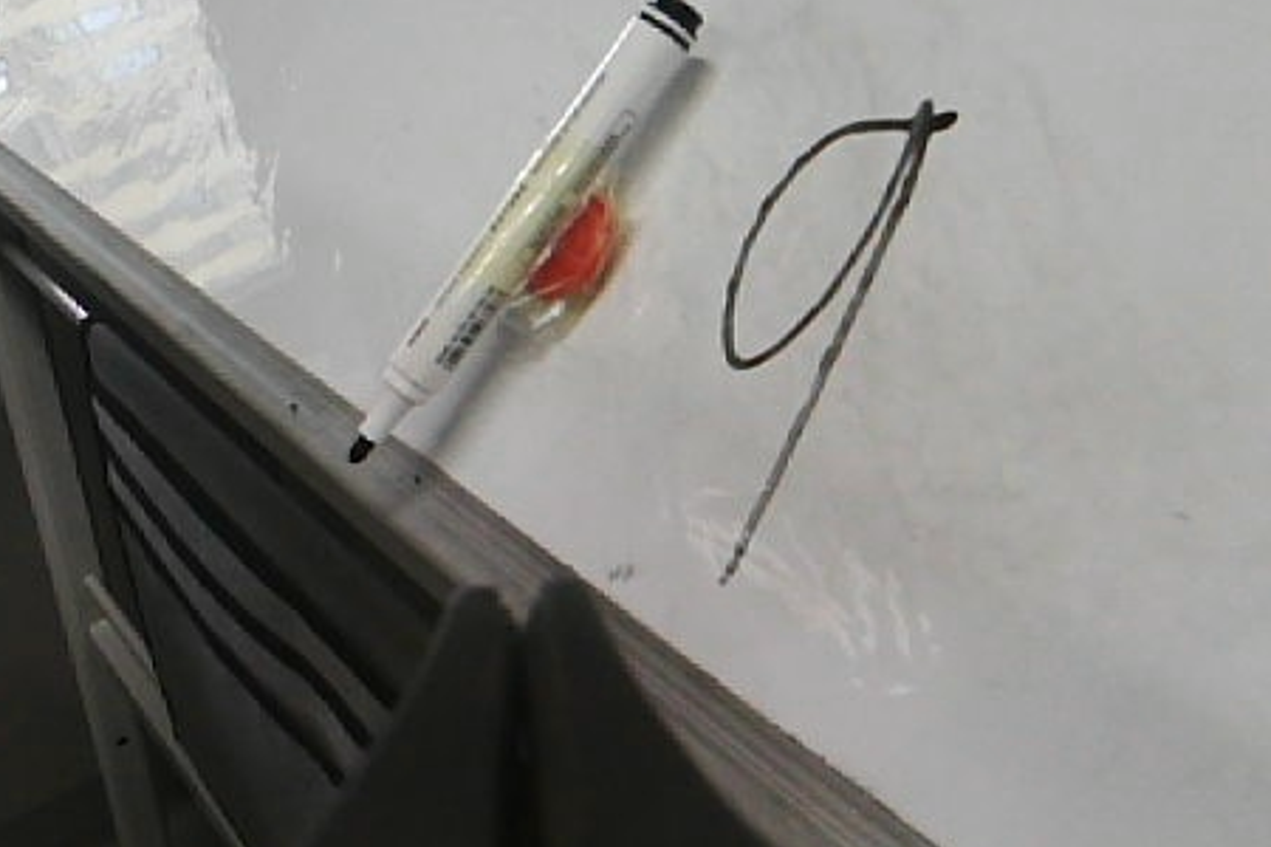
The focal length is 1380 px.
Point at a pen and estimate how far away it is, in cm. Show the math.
Pixel: (648, 55)
Opposite edges: (353, 462), (685, 2)
Span in pixels = sqrt((685 - 353)^2 + (462 - 2)^2) = 567 px
Physical span: about 13.9 cm
Distance from the camera = focal length * physical span / span in pixels = 1380 * 13.9 / 567 = 33.8 cm
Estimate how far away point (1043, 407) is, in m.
0.25
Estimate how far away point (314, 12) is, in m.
0.49
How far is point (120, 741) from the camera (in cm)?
115.5
